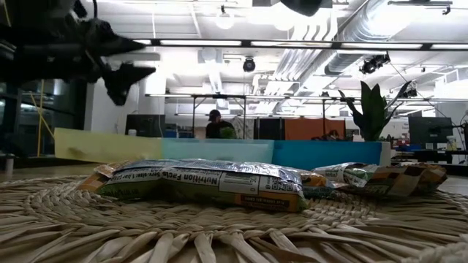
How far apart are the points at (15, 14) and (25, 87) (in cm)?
11.9
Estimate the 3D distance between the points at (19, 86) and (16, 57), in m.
0.045
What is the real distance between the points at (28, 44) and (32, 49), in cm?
2.0
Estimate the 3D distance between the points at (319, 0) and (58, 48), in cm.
39.3
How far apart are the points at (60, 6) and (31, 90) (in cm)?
17.4
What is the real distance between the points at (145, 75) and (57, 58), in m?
0.126
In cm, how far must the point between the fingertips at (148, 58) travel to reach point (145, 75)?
3.4
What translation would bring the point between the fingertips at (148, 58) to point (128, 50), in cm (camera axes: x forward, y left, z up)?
-2.9, 2.0, 0.3
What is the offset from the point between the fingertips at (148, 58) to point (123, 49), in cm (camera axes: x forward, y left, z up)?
-3.3, 2.6, 0.3
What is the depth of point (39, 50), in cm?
36.4
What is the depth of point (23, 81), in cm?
38.2
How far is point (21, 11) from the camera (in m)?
0.373
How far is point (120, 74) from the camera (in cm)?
41.0
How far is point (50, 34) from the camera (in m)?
0.395
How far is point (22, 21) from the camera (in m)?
0.370
